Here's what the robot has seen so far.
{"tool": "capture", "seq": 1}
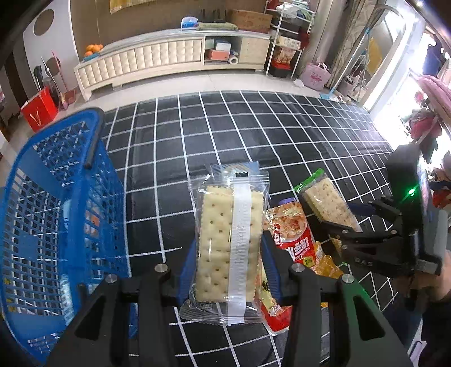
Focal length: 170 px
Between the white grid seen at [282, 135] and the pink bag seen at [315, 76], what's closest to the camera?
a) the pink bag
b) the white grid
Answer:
b)
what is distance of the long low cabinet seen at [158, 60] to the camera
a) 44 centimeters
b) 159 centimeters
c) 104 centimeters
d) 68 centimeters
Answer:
c)
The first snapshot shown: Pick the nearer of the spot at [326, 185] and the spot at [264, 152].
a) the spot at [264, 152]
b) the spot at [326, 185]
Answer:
b)
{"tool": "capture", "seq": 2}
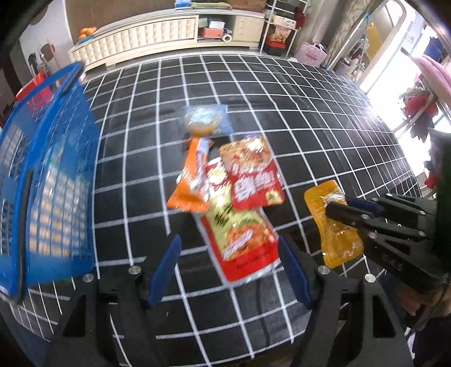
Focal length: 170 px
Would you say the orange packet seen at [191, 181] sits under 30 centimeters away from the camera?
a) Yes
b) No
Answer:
a)
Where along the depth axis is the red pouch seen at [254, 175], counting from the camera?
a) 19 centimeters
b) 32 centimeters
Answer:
a)
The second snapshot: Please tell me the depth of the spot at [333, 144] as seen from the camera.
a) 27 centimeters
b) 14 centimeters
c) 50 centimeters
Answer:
a)
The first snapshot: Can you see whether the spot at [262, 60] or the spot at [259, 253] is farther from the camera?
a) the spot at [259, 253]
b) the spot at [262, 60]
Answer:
b)
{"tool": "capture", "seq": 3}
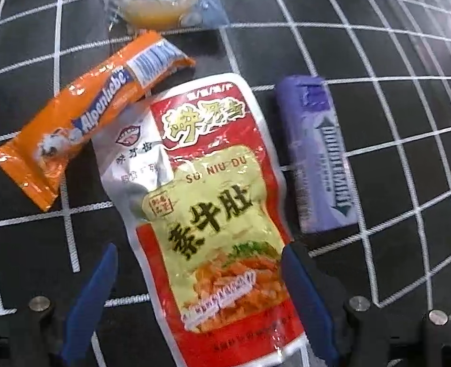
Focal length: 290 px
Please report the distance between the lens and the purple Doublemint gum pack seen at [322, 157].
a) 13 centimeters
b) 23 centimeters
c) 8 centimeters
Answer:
a)
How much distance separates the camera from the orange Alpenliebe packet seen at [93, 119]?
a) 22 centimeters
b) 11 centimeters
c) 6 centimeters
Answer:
b)
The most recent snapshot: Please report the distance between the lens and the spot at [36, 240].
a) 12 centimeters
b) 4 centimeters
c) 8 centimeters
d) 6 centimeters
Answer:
a)
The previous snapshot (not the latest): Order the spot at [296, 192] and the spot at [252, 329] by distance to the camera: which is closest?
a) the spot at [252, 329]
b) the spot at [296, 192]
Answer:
a)
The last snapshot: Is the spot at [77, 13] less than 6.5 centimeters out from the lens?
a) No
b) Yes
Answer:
a)
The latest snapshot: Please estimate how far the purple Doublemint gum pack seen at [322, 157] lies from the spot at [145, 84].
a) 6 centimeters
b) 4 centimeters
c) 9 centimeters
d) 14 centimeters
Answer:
c)
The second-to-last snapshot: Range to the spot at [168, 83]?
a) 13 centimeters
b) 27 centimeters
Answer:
b)
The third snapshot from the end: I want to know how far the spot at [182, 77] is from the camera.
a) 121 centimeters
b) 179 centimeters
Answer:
a)
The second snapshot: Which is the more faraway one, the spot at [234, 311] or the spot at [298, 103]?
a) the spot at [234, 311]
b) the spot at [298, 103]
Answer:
b)
